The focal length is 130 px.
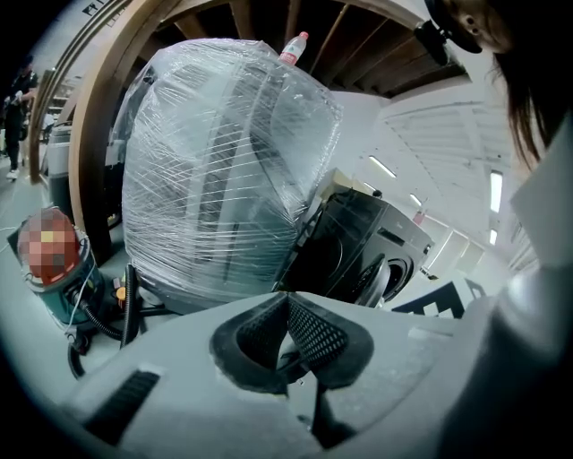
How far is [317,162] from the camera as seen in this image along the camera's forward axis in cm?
39.3

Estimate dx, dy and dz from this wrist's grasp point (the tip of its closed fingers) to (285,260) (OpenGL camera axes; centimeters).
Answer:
(-1.4, -7.8, -40.4)

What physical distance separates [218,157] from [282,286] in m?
0.994

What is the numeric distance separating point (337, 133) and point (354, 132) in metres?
1.677

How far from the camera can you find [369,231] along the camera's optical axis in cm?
49.6

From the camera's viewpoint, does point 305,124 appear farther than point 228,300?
No

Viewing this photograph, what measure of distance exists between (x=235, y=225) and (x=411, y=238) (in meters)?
0.735

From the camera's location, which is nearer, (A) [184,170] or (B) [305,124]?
(A) [184,170]

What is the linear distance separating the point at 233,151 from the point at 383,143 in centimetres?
391.7

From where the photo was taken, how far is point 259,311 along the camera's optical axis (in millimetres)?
78

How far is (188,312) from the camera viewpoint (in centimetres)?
47.3

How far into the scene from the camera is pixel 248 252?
0.404 meters

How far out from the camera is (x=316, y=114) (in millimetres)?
297

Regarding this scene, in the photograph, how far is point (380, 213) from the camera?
0.465 m

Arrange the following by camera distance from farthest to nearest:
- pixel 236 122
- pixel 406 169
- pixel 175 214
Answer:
pixel 406 169, pixel 175 214, pixel 236 122

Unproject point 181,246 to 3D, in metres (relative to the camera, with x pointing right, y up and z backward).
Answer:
(-0.311, -0.058, -0.338)

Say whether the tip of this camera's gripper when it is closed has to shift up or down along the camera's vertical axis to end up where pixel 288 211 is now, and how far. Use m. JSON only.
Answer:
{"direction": "up", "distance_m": 0.099}

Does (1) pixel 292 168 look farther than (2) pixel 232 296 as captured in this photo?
No

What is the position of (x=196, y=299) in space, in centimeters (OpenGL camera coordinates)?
(-36.1, -29.4, -44.4)

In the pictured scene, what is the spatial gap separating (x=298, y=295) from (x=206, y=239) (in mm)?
343

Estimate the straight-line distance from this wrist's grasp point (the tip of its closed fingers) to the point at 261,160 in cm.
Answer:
29.9

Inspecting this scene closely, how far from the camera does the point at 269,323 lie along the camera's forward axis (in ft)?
0.270

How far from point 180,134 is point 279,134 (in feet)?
0.783

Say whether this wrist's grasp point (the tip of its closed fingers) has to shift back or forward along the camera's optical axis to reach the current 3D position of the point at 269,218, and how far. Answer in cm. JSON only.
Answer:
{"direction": "forward", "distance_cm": 26.7}

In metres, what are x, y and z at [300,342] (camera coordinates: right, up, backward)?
(0.010, -0.087, -0.084)

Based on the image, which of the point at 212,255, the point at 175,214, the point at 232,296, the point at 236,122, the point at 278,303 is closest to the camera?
the point at 278,303

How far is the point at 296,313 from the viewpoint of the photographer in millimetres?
90
